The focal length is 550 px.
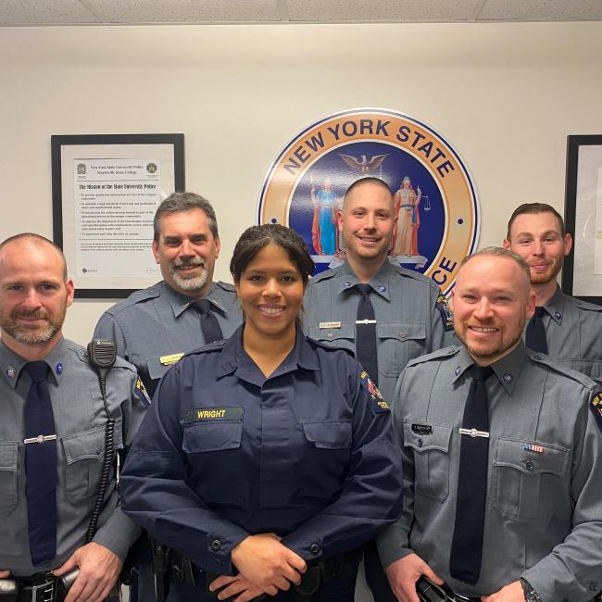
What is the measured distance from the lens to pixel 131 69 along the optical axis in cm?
284

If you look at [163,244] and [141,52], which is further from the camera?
[141,52]

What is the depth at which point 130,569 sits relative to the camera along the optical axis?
178 cm

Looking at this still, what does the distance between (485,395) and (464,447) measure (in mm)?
169

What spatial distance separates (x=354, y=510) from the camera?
4.76ft

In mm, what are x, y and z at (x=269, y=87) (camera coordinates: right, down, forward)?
(-165, -1099, 2820)

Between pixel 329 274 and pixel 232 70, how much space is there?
1.19 meters

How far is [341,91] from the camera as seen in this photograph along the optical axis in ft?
9.23

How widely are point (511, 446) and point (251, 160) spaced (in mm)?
1933

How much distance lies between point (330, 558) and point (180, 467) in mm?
480

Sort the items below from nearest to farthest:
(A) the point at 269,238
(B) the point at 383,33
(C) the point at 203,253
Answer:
(A) the point at 269,238 < (C) the point at 203,253 < (B) the point at 383,33

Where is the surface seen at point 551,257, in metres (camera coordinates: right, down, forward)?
(1.15, -0.20, 2.52)

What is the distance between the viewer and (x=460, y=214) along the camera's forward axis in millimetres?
2859

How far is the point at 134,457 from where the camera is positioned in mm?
1497

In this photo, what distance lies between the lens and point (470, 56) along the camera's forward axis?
9.12 ft

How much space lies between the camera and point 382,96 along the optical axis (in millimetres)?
2814

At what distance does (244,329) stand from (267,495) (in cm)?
48

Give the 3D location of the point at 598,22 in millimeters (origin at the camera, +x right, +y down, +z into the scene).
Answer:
(1506, -1407, 2770)

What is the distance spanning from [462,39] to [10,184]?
2.47 m

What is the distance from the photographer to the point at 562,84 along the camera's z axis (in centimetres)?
279

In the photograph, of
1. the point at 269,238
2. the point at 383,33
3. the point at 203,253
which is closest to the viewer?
the point at 269,238

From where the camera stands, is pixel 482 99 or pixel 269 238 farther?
pixel 482 99

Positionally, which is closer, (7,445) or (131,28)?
(7,445)
